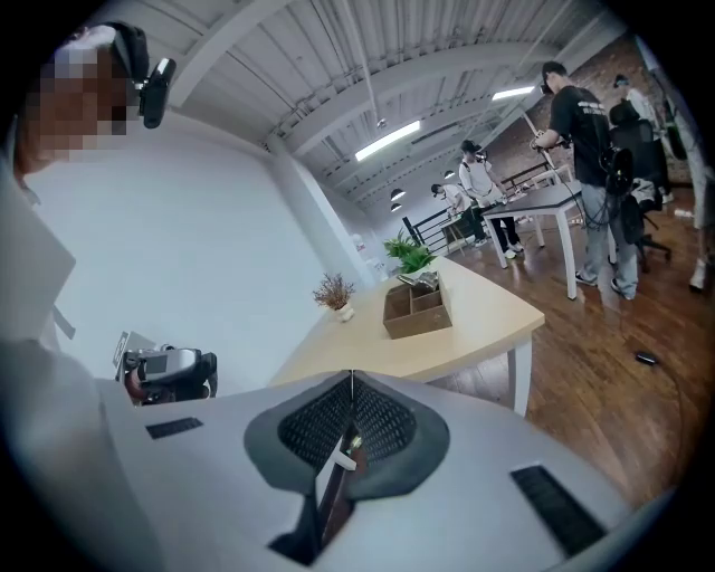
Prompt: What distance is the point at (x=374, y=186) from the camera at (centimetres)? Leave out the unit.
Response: 455.5

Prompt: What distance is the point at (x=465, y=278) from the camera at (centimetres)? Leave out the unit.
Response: 60.2

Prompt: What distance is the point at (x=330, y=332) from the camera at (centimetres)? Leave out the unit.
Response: 90.2

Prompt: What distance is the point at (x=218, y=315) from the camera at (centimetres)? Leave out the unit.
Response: 62.3

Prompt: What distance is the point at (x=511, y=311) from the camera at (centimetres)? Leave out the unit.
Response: 32.0

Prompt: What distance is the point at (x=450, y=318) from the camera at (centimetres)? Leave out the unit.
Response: 41.0

